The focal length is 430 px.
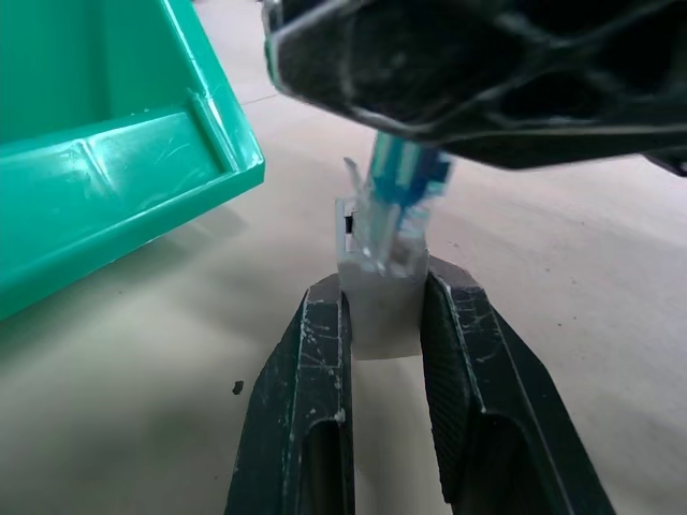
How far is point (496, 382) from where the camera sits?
61mm

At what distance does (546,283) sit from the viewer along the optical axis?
154 millimetres

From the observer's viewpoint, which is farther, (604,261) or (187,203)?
(604,261)

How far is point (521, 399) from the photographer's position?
0.196 feet

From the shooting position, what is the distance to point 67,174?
0.092 meters

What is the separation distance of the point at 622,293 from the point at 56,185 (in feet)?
0.599

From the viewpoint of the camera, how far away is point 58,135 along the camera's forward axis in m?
0.093

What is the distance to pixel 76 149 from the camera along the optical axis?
3.68 inches

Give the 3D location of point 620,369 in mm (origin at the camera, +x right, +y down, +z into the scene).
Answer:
(82, 33, 124)

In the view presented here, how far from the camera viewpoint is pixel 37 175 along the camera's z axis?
0.288 ft

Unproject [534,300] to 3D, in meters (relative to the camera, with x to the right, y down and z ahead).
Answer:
(0.065, 0.014, 0.144)

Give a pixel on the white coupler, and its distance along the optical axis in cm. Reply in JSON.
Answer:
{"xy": [380, 312], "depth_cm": 8.5}

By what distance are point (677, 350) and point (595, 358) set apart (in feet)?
0.116

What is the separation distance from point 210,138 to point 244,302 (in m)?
0.046

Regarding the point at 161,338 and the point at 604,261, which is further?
the point at 604,261

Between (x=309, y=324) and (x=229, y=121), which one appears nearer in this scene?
(x=309, y=324)

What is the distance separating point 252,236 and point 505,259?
9.5 centimetres

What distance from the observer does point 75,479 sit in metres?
0.081
